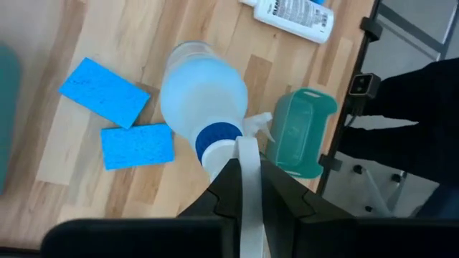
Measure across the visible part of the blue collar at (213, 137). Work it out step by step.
Actual size ≈ 2.8 cm
Opposite edges: (195, 151), (232, 124)
Apparent size = √((232 − 195)² + (151 − 124)²) = 46 px
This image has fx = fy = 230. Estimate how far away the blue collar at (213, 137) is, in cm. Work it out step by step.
Distance from the camera = focal length × actual size / apparent size = 230 × 2.8 / 46 = 14.0 cm
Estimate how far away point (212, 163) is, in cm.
12.9
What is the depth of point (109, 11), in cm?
34.7
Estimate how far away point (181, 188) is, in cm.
40.8
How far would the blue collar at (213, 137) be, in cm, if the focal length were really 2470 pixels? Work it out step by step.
Distance from the camera = focal length × actual size / apparent size = 2470 × 2.8 / 46 = 150.3 cm
